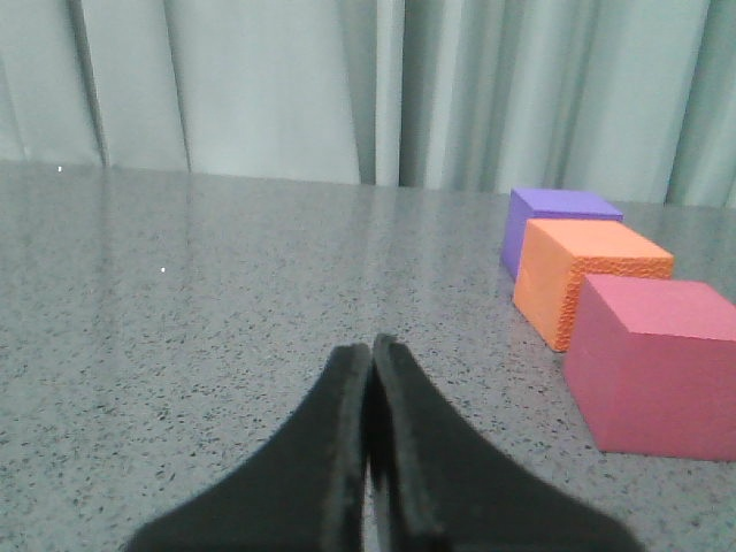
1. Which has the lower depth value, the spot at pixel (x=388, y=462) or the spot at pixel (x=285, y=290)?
spot at pixel (x=388, y=462)
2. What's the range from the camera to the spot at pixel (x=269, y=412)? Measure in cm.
25.5
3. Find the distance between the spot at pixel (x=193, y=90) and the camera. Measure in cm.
63.0
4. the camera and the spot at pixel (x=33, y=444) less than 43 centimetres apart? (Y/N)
Y
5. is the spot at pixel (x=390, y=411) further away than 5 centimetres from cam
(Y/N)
Y
